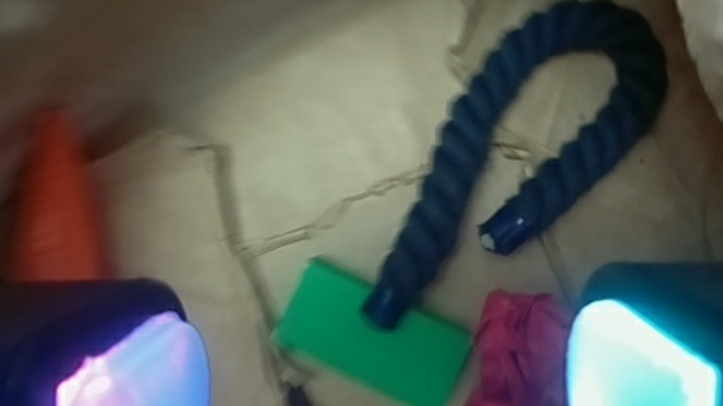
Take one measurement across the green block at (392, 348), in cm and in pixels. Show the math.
Physical size ≈ 6.2 cm
Opposite edges: (291, 298), (457, 380)
Size in pixels = √((457 - 291)² + (380 - 298)²) = 185 px
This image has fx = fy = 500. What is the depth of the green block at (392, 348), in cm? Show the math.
Distance = focal length × physical size / size in pixels = 500 × 6.2 / 185 = 16.8 cm
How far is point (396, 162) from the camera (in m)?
0.19
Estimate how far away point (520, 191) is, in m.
0.17
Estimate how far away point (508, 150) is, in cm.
18.5
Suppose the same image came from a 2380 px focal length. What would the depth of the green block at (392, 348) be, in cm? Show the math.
Distance = focal length × physical size / size in pixels = 2380 × 6.2 / 185 = 79.8 cm
